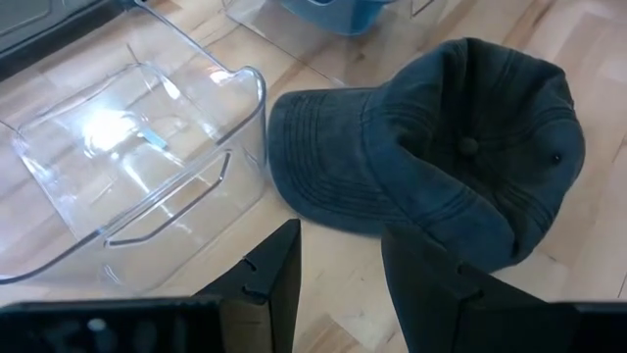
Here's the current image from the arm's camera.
**Question:** The hat seen at (441, 152) is on the left or the right of the end effector? Return JSON.
**Answer:** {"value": "right"}

**Question:** Would a 0.09 metres advance of the TCP along its approach vector fall short of the hat seen at (441, 152)? Return JSON.
**Answer:** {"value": true}

